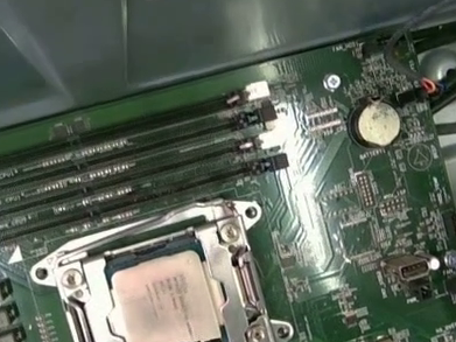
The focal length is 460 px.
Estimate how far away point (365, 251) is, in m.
0.212
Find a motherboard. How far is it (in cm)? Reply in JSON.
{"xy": [4, 277], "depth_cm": 19.5}
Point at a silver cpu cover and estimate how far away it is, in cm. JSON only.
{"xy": [146, 286], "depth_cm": 19.4}
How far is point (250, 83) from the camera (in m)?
0.204
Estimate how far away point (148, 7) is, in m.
0.105
